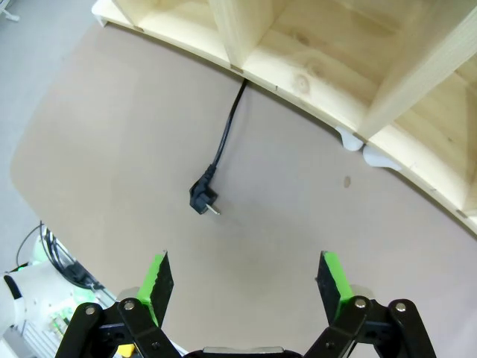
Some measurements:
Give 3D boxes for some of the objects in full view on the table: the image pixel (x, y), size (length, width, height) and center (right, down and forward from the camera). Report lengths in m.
- black power plug: [202, 198]; [0.200, 0.042, 0.033]; [-0.025, -0.049, 0.381] m

